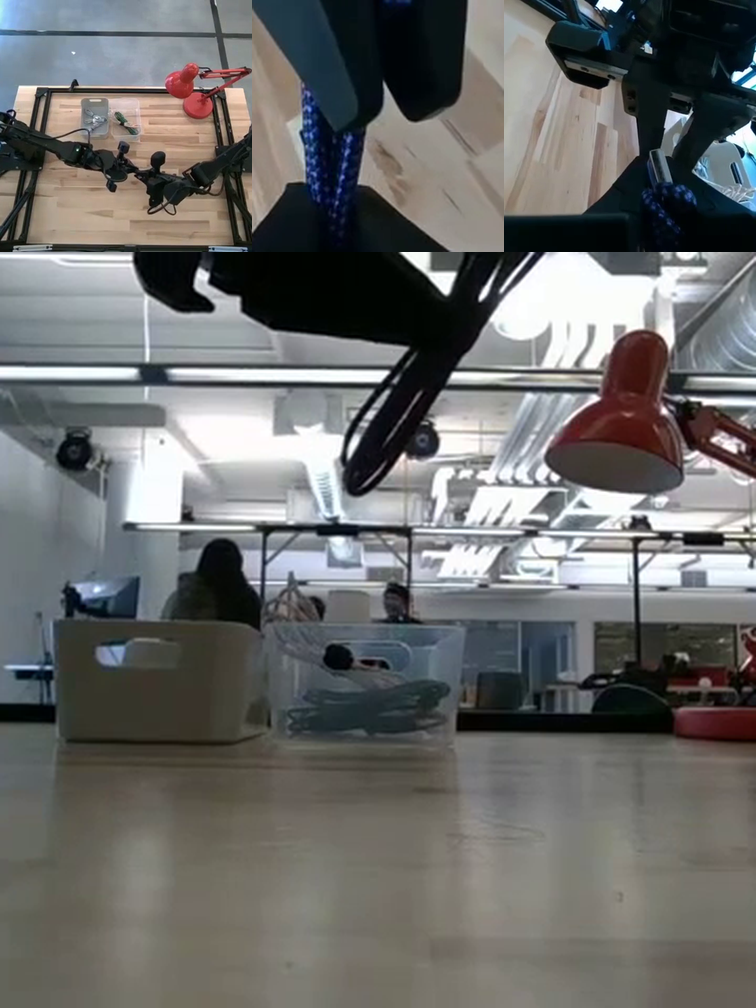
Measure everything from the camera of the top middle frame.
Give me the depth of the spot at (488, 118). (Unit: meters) ~0.32 m
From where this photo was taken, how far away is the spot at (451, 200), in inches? ~12 in
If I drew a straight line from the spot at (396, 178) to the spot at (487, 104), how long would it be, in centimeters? ~7 cm
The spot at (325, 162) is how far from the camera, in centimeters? ~9 cm
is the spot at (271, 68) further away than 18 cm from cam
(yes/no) yes
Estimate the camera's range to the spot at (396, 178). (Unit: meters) ~0.32 m
